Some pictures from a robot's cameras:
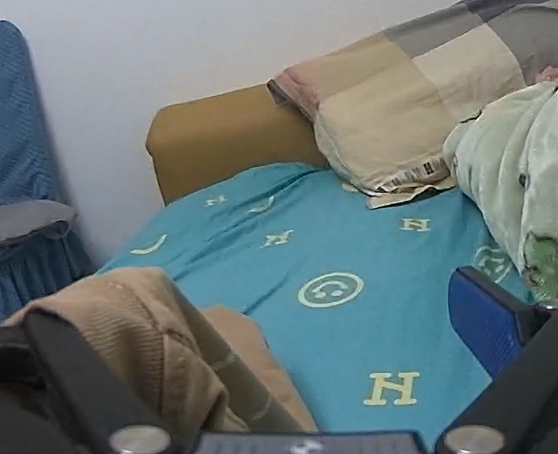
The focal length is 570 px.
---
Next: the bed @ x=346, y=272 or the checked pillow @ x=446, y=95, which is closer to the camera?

bed

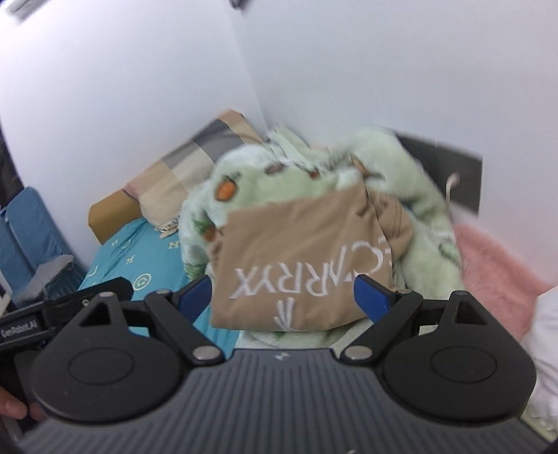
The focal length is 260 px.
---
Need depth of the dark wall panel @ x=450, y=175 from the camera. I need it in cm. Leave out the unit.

33.1

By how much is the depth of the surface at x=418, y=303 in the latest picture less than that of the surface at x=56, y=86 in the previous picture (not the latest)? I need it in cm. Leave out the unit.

130.1

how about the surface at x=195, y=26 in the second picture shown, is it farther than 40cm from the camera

Yes.

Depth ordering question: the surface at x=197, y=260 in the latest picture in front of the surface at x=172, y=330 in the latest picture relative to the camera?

No.

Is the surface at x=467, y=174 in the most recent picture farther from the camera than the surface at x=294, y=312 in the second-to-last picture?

No.

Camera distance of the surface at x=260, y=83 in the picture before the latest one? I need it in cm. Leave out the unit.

128.1

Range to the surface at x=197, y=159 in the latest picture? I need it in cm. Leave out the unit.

107.1

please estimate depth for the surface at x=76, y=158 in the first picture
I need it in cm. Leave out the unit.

143.8

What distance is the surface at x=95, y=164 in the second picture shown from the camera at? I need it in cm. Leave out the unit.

111.8

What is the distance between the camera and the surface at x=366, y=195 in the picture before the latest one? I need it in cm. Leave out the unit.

92.5

